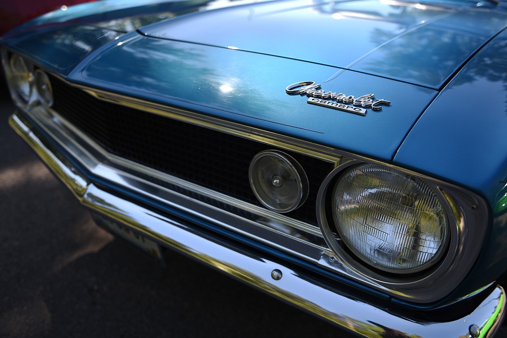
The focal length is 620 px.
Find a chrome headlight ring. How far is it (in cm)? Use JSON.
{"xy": [443, 263], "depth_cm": 89.1}
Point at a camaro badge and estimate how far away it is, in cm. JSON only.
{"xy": [339, 98], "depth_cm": 97.8}
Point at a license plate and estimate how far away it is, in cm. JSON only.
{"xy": [131, 237], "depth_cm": 126.3}
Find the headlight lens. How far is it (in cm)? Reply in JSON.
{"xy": [389, 219], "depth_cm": 94.0}
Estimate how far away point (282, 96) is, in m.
1.012
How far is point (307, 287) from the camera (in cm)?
100.3
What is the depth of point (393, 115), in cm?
93.0
